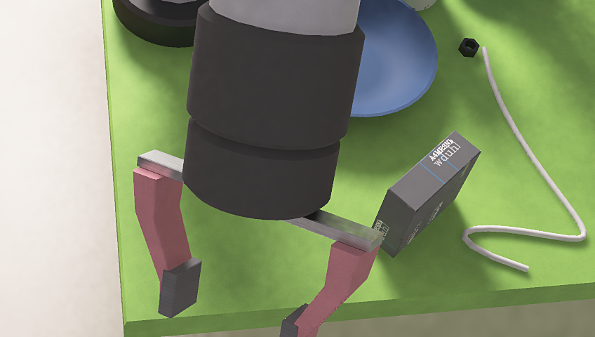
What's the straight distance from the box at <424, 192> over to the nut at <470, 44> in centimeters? About 23.8cm.
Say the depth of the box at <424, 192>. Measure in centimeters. About 70.1cm.
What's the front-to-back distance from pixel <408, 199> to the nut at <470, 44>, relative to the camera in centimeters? About 19.1cm.
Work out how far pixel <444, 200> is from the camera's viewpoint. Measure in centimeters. About 75.1cm.
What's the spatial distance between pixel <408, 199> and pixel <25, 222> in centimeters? About 87.7cm.
